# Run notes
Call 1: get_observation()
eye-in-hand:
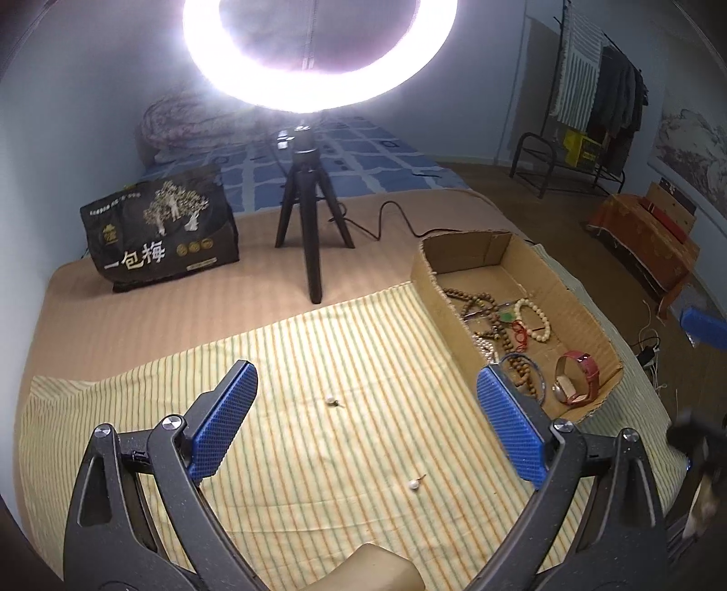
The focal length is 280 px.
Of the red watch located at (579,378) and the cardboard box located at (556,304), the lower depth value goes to the red watch.
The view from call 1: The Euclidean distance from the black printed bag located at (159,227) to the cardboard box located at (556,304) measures 53.8cm.
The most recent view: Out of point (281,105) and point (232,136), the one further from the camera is point (232,136).
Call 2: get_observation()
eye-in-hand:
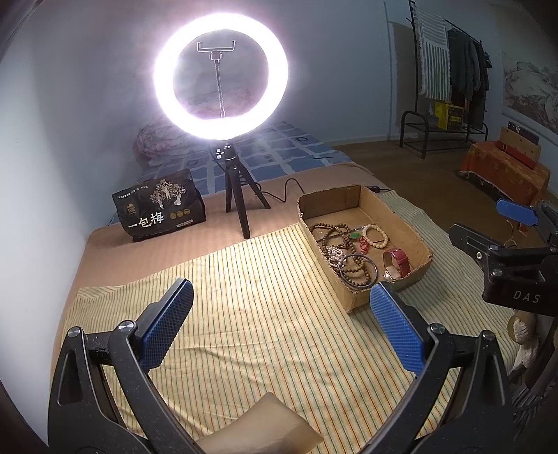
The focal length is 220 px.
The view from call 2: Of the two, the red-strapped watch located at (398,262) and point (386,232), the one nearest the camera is the red-strapped watch located at (398,262).
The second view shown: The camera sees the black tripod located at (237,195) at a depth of 46.1cm.
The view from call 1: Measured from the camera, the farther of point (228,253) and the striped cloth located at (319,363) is point (228,253).
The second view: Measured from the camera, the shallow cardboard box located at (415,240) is 32.8cm away.
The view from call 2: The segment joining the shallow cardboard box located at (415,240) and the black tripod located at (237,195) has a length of 37.1cm.
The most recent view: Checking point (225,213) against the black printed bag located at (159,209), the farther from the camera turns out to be point (225,213).
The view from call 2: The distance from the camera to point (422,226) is 42.6cm.
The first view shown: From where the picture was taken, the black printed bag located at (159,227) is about 29.9cm away.
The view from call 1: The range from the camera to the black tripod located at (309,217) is 30.5cm.
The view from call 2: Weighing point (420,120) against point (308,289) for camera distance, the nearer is point (308,289).
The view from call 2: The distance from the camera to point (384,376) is 20.8cm.
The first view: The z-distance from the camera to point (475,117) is 157.0cm.
